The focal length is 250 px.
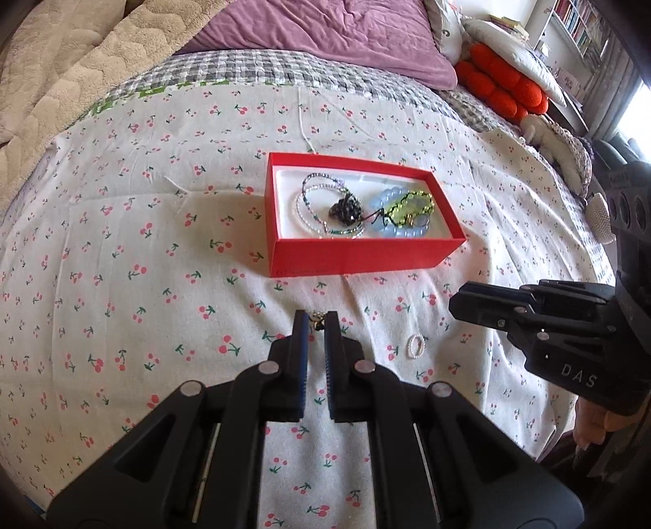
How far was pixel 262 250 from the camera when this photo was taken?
0.218 metres

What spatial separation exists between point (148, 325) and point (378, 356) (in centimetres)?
18.6

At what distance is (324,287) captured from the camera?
0.694ft

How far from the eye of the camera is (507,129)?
1.611ft

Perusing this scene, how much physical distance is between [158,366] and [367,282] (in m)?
0.188

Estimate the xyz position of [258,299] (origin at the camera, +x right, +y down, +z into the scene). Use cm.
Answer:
(-4.3, 3.3, 18.9)

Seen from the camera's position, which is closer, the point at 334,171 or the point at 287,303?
the point at 287,303

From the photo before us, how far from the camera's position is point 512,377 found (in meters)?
0.192

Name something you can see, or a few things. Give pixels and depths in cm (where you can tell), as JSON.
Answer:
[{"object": "red box", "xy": [358, 256], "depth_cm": 19.7}, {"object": "small gold earring", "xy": [316, 319]}, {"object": "purple pillow", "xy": [325, 36]}, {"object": "white bead ring", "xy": [415, 346]}]

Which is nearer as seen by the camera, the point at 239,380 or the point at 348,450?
the point at 239,380

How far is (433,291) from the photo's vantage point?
0.767 ft

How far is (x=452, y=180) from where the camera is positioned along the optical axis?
337mm

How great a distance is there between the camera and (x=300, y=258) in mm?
185

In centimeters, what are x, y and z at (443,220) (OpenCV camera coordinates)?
(13.3, -3.7, 23.3)

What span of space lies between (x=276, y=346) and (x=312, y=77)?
16.20 inches

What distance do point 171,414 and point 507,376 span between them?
11.92 inches

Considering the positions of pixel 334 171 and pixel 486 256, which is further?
pixel 486 256

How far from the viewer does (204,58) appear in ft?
1.037
